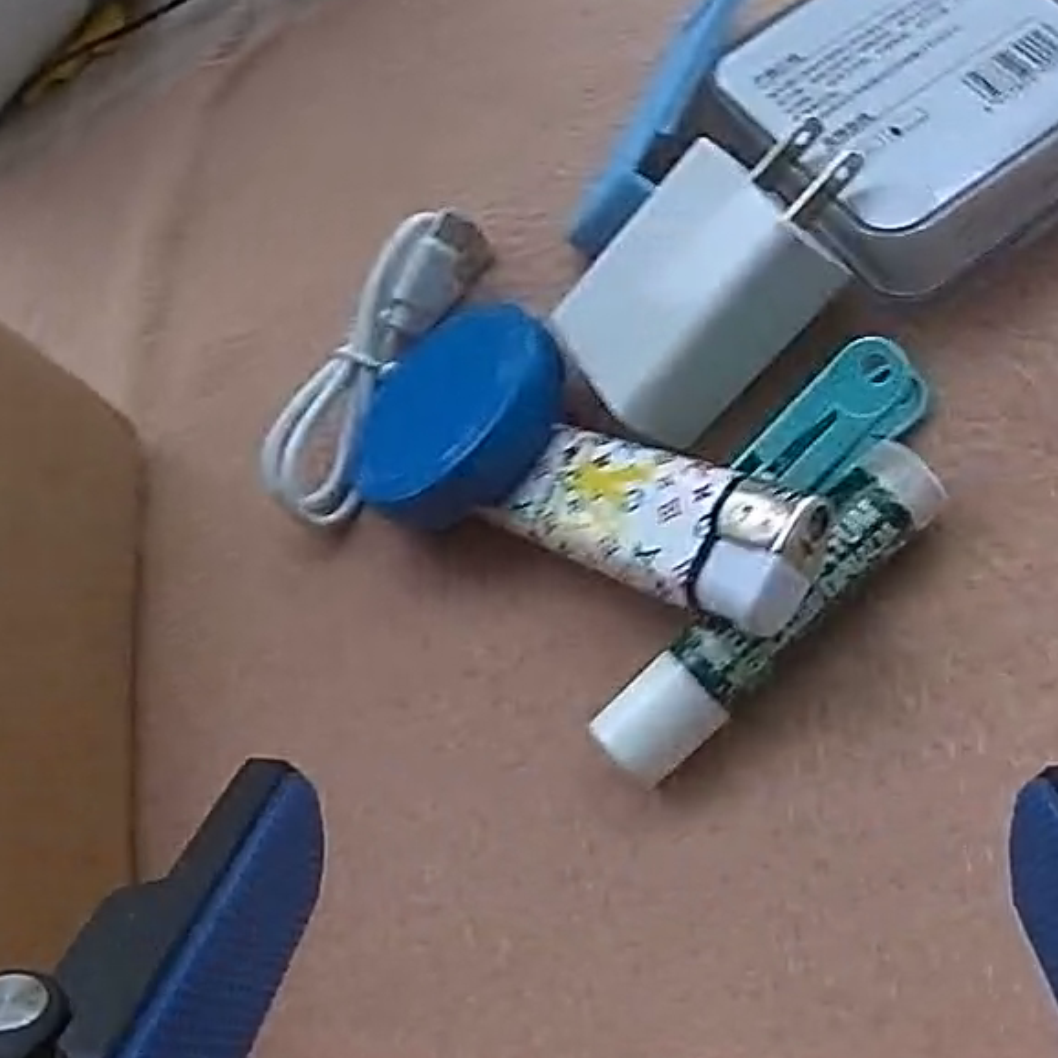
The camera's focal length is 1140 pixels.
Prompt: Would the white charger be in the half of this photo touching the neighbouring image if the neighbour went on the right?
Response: yes

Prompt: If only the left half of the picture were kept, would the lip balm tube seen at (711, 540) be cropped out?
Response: yes

